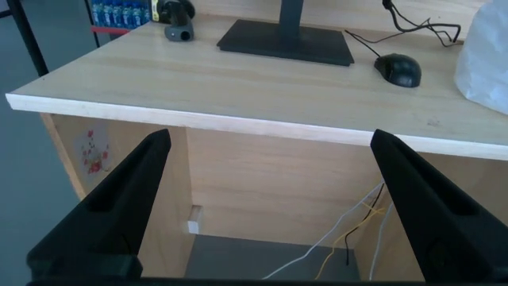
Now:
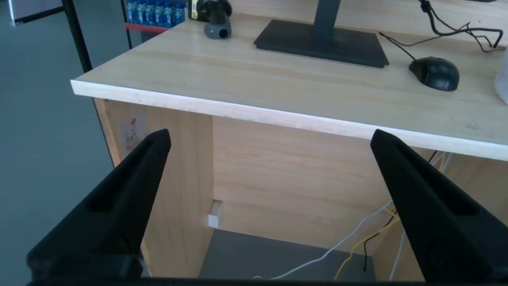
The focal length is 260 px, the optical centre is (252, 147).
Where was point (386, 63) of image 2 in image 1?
[352, 61]
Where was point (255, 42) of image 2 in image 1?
[218, 44]
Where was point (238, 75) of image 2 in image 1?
[199, 81]
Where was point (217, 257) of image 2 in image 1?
[200, 263]
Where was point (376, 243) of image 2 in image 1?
[356, 236]
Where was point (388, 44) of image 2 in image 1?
[353, 42]
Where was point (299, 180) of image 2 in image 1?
[277, 180]
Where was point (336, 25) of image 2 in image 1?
[301, 24]
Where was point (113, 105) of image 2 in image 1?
[62, 118]
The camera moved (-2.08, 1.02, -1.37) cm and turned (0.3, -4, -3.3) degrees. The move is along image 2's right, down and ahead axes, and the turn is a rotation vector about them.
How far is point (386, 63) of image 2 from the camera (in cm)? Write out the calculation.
In image 1: (352, 61)
Lens distortion: small
Corrected for the turn = (352, 61) rotated by (-0.3, 4, 3.3) degrees = (378, 66)
Disparity in x = 378 - 386 = -8 px, too small to triangulate
Depth ≈ 40.9 cm
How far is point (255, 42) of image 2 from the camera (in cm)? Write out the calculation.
In image 1: (218, 44)
Lens distortion: small
Corrected for the turn = (218, 44) rotated by (-0.3, 4, 3.3) degrees = (242, 45)
Disparity in x = 242 - 255 = -13 px
Pixels from centre = 242 - 252 = -10 px
Depth = (focal length · move right - pixels from centre · move ahead) / disparity = (260 · (-2.08) - (-10) · (-1.37)) / (-13) = (-540.8 - 13.7) / (-13) = -554.5 / (-13) = 42.7 cm
